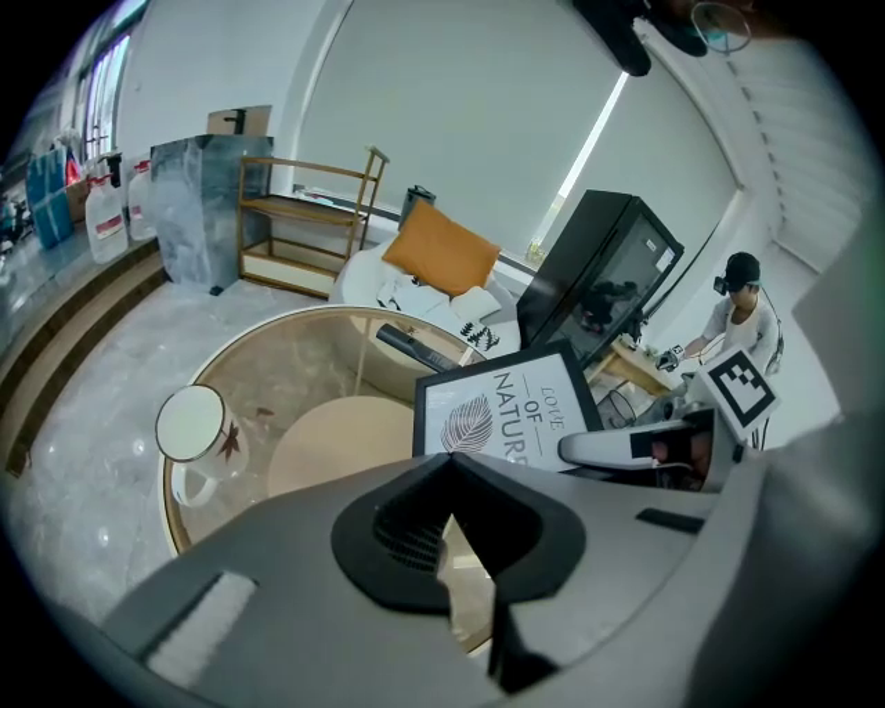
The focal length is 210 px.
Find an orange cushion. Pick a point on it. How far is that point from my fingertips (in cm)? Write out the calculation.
Where the fingertips would meet: at (461, 446), depth: about 11.0 cm
Orange cushion: at (434, 249), depth: about 99.7 cm
Ahead = object depth - fingertip depth = 99.7 - 11.0 = 88.7 cm
Right of the fingertips: about -6.8 cm
Down from the fingertips: about -56.5 cm
Total distance = sqrt(ahead^2 + right^2 + down^2) = sqrt(88.7^2 + (-6.8)^2 + (-56.5)^2) = 105.4 cm
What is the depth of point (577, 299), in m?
0.774
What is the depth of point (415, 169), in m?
1.035
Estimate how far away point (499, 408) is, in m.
0.208
